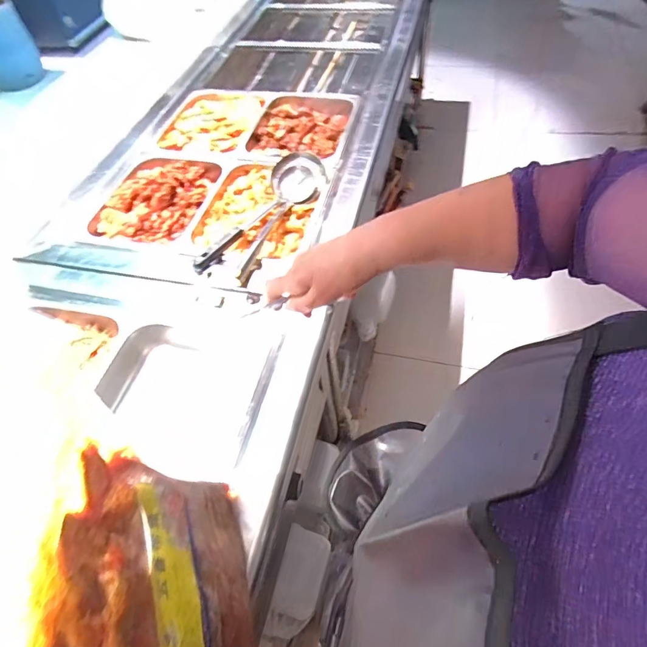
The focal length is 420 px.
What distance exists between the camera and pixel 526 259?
1.297 feet

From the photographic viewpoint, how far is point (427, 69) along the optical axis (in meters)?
2.349

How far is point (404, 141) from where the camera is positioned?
1.901 m

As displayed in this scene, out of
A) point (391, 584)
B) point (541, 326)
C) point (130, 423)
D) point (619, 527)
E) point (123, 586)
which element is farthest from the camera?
point (541, 326)

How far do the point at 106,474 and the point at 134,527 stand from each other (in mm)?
50

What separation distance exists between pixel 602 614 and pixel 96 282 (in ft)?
2.847

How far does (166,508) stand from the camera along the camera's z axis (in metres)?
0.386

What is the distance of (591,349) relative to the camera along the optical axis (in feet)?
0.719

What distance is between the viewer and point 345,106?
114.7cm

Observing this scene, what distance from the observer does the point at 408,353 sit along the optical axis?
1.582m

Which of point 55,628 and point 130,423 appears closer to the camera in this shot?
point 55,628

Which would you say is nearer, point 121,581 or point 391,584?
point 391,584

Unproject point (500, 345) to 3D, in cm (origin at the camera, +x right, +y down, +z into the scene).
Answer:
(64.2, 7.8, 154.1)

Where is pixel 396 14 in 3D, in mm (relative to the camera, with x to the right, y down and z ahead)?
(267, -1124, 1544)

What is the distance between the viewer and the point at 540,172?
375mm

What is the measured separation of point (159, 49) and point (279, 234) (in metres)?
1.238

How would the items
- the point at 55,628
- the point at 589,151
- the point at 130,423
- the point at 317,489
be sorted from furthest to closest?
the point at 589,151 → the point at 317,489 → the point at 130,423 → the point at 55,628

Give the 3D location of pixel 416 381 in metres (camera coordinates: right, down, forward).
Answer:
(0.346, 0.217, 1.583)

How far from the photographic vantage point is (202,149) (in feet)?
3.628

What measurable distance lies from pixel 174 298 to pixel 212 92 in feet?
2.457

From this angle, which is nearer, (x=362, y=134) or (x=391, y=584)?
(x=391, y=584)

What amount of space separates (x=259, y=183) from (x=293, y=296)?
0.637 m

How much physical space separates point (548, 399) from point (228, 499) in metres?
0.436
